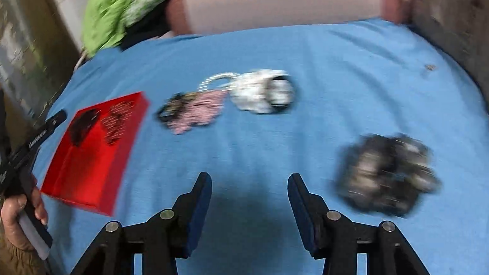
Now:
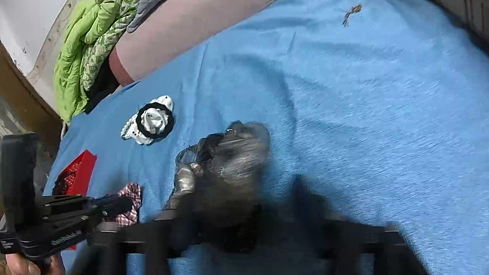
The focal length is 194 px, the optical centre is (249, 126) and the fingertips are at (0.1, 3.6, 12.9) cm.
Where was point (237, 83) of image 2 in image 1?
[354, 91]
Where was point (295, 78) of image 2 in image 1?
[409, 111]
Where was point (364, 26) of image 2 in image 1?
[437, 84]
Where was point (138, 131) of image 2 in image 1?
[259, 97]
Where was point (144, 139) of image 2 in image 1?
[258, 107]
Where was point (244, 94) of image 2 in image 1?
[364, 105]
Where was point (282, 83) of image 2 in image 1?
[397, 110]
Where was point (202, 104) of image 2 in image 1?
[325, 97]
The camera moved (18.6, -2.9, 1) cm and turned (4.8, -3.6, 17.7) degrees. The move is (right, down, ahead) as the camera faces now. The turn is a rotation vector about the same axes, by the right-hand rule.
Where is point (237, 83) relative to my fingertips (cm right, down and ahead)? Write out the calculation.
Match in image 1: (354, 91)
Lens distortion: too large to triangulate
Estimated depth ≈ 25.9 cm
Right of the camera ≈ -1.6 cm
Down from the camera ≈ -5.9 cm
Offset = (right, down, depth) − fingertips = (-1.6, -5.9, 25.9) − (0.1, 3.6, 12.9) = (-1.7, -9.5, 13.0) cm
Between the fingers? no
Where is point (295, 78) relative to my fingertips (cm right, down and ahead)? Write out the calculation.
Match in image 1: (409, 111)
Lens distortion: too large to triangulate
Estimated depth ≈ 20.9 cm
Right of the camera ≈ 5.2 cm
Down from the camera ≈ -5.4 cm
Offset = (right, down, depth) − fingertips = (5.2, -5.4, 20.9) − (0.1, 3.6, 12.9) = (5.1, -9.0, 8.0) cm
Between the fingers? no
